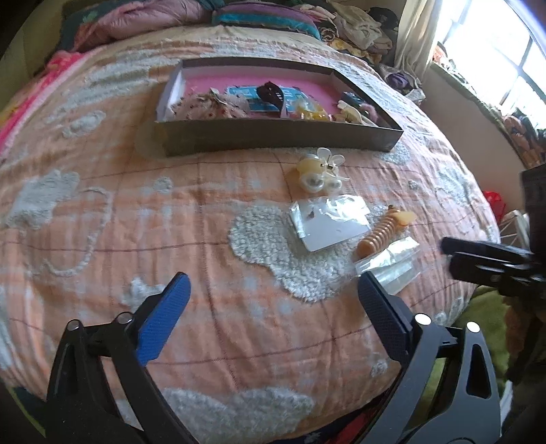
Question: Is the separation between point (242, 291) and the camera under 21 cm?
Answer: yep

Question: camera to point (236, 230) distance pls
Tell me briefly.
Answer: The distance between the lens and point (236, 230) is 15.5 cm.

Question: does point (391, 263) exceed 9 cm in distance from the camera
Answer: yep

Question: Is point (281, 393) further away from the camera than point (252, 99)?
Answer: nope

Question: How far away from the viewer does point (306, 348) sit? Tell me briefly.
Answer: The depth at point (306, 348) is 12.4 cm.

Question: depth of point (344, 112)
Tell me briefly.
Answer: The z-distance from the camera to point (344, 112) is 24.1 cm.

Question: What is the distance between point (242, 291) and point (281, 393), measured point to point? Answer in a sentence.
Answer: Taking depth into account, point (242, 291) and point (281, 393) are 8.1 cm apart.

